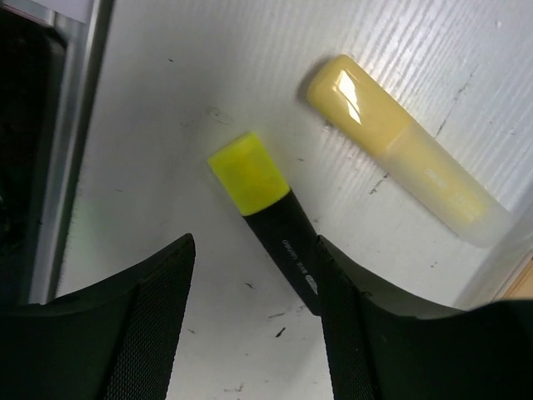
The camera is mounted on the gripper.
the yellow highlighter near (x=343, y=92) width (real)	1 inch
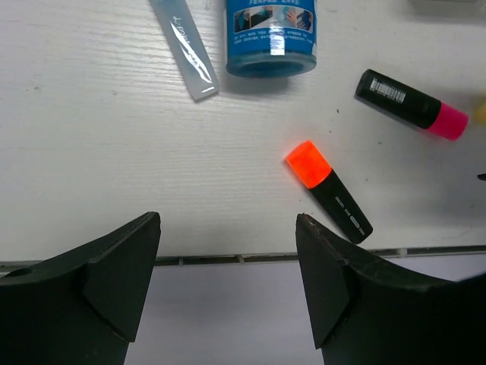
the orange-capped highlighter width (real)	1 inch
